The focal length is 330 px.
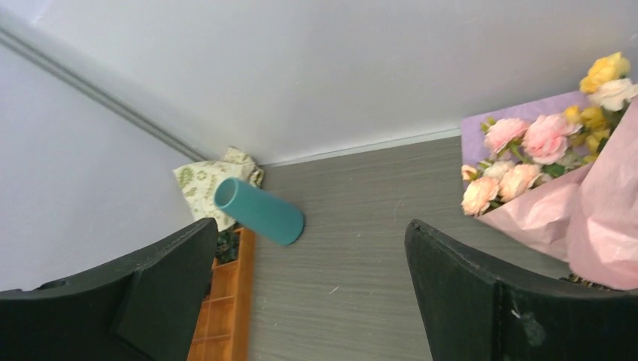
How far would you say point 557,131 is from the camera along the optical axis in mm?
454

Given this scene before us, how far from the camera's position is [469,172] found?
546 millimetres

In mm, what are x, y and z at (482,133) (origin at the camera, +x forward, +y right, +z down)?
(599, 310, -95)

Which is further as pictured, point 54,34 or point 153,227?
point 153,227

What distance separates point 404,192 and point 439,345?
23.02 inches

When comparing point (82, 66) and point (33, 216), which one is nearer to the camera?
point (33, 216)

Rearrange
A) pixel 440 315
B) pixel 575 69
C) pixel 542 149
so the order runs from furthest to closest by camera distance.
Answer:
pixel 575 69 > pixel 542 149 > pixel 440 315

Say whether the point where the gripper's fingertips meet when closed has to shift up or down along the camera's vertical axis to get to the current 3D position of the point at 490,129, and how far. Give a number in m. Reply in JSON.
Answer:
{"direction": "up", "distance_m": 0.106}

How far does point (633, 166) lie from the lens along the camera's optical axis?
389 millimetres

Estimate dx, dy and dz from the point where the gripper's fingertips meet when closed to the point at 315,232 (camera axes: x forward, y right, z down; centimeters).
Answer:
(60.9, 0.4, 9.4)

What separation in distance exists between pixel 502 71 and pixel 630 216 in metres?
0.277

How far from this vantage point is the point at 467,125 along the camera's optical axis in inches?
24.77

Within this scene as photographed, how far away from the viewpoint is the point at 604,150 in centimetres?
39.9

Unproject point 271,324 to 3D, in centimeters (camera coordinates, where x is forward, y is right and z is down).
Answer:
(71.4, -9.7, 30.8)

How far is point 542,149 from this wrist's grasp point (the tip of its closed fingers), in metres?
0.458

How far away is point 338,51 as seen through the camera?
565 mm

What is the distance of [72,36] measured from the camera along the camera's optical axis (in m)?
0.659

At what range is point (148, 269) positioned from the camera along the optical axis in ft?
0.289

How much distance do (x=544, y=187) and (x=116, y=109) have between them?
0.932 metres

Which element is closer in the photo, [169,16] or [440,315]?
[440,315]

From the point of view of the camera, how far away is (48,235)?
2.307 feet

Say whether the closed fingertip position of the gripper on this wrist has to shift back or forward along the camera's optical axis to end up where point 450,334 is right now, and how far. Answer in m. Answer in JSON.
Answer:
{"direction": "back", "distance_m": 0.050}

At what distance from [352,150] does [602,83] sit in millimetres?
480

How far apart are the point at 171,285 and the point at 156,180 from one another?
90.8 cm

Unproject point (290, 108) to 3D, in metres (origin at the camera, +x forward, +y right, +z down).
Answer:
(0.732, -0.055, -0.171)

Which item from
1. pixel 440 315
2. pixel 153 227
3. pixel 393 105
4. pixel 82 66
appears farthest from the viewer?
pixel 153 227

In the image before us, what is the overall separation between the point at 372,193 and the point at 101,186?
0.660 metres
